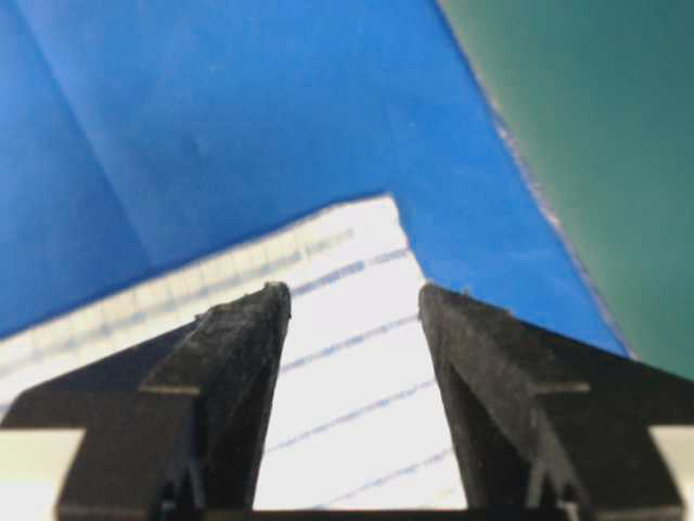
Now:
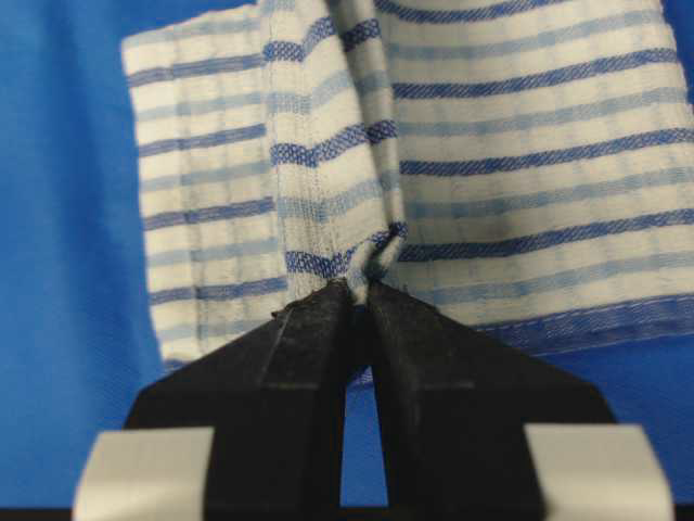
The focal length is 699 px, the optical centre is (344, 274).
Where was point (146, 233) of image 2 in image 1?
out of view
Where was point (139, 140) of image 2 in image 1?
out of view
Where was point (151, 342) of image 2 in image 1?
out of view
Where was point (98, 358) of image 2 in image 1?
out of view
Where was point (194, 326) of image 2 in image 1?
out of view
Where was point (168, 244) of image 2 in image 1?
out of view
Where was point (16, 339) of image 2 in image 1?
out of view
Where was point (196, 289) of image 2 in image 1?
out of view
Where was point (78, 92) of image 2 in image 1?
out of view
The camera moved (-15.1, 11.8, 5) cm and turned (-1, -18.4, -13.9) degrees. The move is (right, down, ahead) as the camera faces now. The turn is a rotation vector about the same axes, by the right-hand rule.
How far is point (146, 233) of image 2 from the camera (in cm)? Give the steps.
Same point in image 1: out of view, so can't triangulate
Depth ≈ 24.5 cm
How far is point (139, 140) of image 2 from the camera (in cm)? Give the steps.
Same point in image 1: out of view, so can't triangulate
Depth ≈ 25.2 cm
